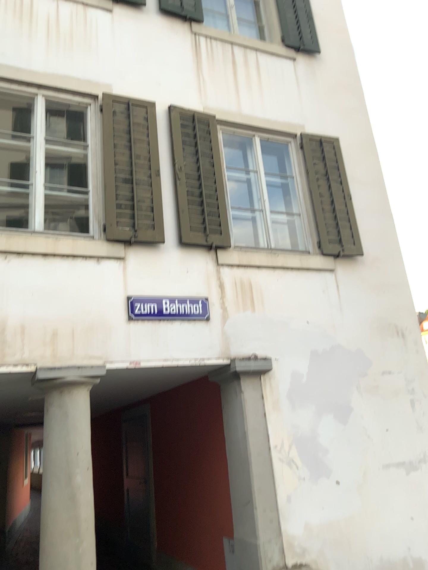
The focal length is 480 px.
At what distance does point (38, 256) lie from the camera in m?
3.85

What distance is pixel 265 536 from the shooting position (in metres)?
3.84

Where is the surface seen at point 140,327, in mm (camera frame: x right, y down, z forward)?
(-629, 371, 4023)

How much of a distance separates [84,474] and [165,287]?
64.5 inches

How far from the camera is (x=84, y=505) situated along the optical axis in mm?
3410

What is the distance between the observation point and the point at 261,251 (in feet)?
15.9

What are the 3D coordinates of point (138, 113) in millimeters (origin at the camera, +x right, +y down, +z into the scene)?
(-753, -1670, 4676)

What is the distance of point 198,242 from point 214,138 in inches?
49.5

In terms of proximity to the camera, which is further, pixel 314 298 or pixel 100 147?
pixel 314 298

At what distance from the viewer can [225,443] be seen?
4.53 m

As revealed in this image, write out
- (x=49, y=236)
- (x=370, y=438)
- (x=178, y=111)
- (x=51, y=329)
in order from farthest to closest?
(x=178, y=111), (x=370, y=438), (x=49, y=236), (x=51, y=329)

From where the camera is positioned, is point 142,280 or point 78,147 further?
point 78,147

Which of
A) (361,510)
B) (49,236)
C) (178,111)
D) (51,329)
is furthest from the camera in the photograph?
(178,111)

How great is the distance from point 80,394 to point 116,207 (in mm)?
1642

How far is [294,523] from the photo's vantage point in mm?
4020

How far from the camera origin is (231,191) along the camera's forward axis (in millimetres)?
4996

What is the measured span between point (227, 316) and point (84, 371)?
4.54 feet

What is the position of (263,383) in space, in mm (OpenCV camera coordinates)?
(434, 897, 4285)

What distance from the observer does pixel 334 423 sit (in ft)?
14.8

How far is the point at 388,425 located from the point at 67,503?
3101 mm

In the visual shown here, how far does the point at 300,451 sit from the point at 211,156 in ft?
9.84

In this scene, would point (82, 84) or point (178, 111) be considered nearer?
point (82, 84)

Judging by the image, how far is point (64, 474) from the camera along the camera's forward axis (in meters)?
3.44
